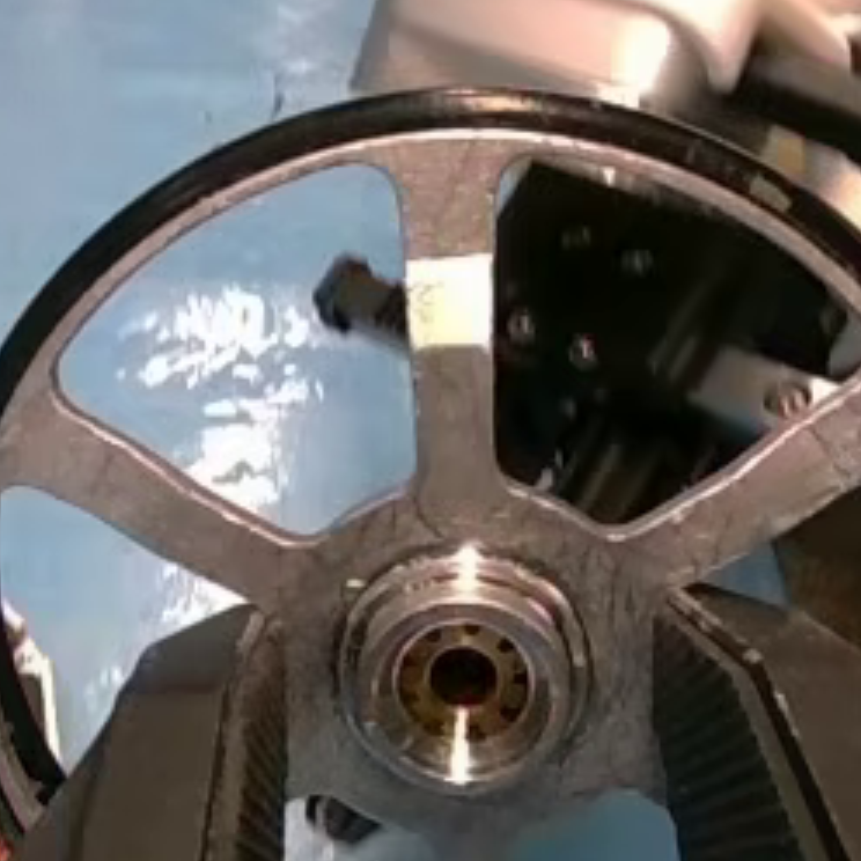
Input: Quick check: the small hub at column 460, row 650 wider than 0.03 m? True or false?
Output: false
